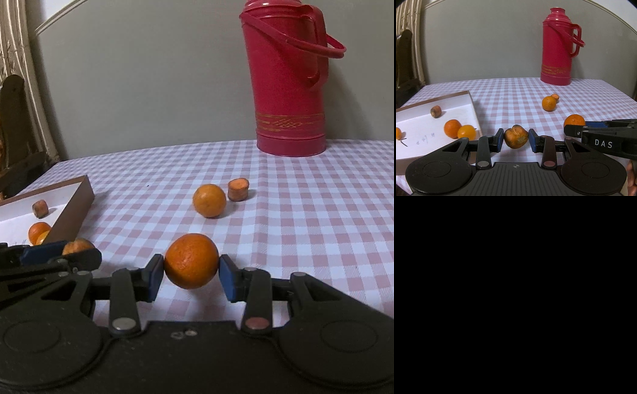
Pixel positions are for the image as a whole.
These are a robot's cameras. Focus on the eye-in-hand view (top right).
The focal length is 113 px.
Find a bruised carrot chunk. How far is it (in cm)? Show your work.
Pixel: (515, 138)
Opposite edges: (510, 128), (522, 146)
Size in the image = sqrt((522 - 510)**2 + (146 - 128)**2) = 22 px
Actual size ~ 2.8 cm
Depth = focal length * actual size / size in the image = 113 * 2.8 / 22 = 14.4 cm
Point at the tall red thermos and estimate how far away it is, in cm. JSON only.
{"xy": [558, 48], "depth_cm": 39.6}
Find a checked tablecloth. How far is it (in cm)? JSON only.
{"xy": [509, 93], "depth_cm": 39.0}
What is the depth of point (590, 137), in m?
0.095
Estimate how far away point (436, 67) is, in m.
0.527
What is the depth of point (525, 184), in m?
0.046
